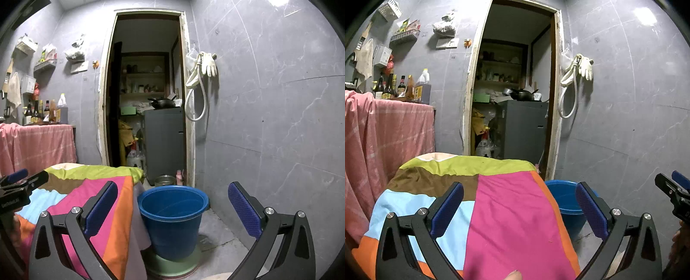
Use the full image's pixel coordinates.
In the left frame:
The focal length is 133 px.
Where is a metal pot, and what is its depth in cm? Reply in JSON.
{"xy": [165, 180], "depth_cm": 136.6}
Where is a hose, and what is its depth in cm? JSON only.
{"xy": [201, 83], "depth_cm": 87.2}
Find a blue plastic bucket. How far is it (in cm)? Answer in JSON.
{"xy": [172, 217], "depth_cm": 34.6}
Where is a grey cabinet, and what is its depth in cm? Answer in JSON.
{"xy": [165, 144], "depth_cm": 141.5}
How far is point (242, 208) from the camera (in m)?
0.08
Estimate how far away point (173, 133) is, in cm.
142.7
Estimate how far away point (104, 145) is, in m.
0.94
